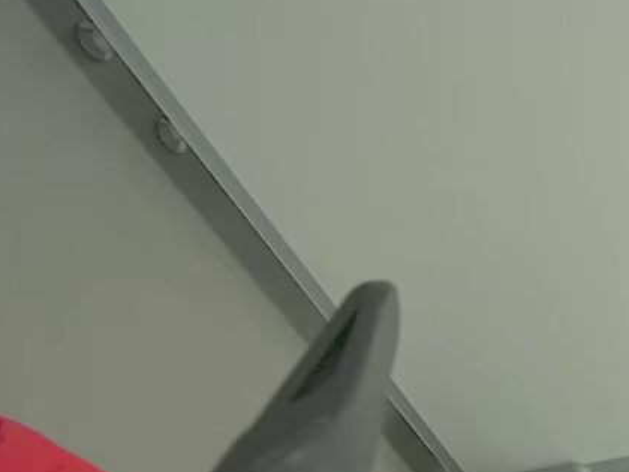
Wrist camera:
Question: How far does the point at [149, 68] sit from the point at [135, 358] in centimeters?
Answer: 25.0

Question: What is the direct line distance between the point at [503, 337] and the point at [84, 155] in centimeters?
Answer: 43.5

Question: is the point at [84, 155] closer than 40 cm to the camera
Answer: No

